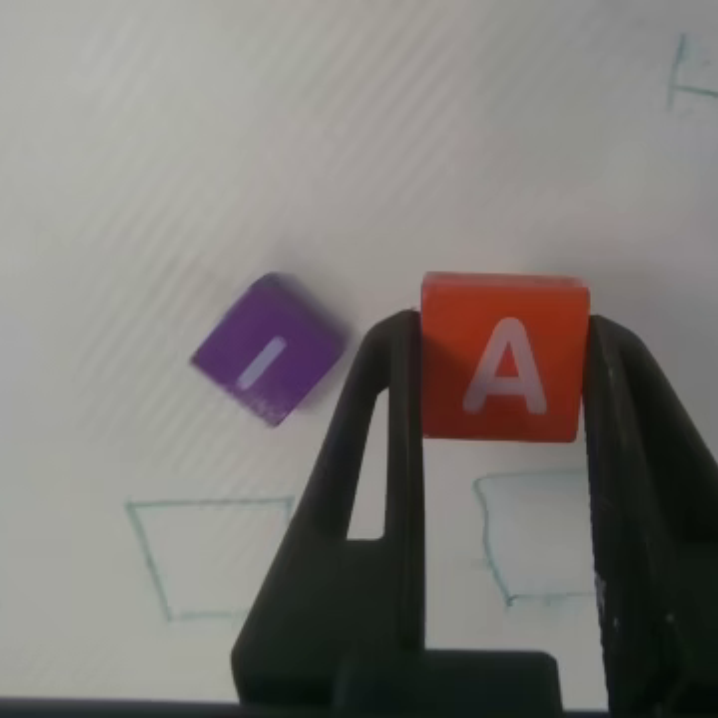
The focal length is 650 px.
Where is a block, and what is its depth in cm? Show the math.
Pixel: (503, 359)
Edges: (500, 440), (506, 275)
Apparent span = √((506 - 500)² + (440 - 275)²) = 165 px
Actual span ≈ 3.1 cm
Distance = focal length × actual span / apparent span = 650 × 3.1 / 165 = 12.2 cm
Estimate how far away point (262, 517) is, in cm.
20.6
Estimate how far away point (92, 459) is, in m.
0.199
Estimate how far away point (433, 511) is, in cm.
20.6
